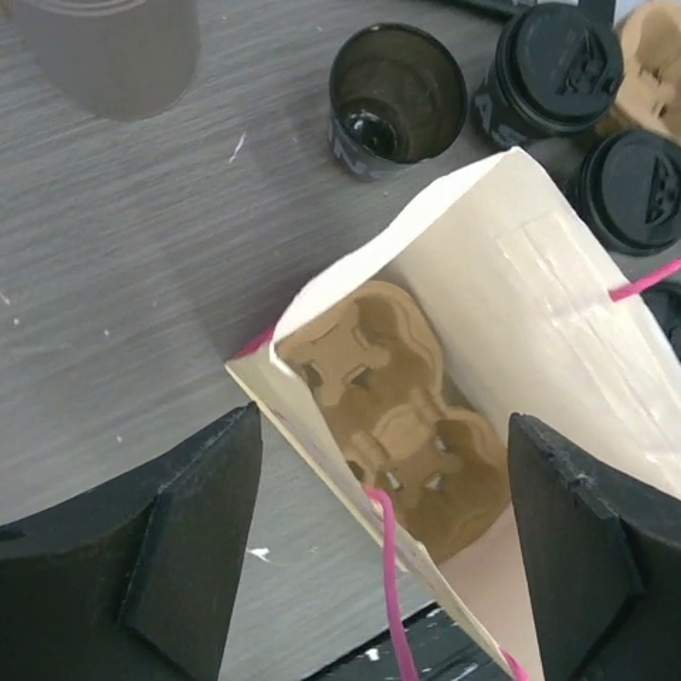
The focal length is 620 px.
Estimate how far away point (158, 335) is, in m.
0.427
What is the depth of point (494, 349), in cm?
33.3
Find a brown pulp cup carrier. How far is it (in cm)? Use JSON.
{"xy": [420, 446], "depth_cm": 41.2}
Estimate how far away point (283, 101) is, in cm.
45.3
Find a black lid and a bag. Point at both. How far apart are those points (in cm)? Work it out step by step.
Black lid: pixel (566, 48), depth ≈ 40.3 cm
Bag: pixel (519, 341), depth ≈ 29.7 cm
Gap across the image ≈ 20.1 cm
Depth gap = 40.3 - 29.7 = 10.6 cm
Straight-line distance = √(gap across the image² + depth gap²) = √(20.1² + 10.6²) = 22.7 cm
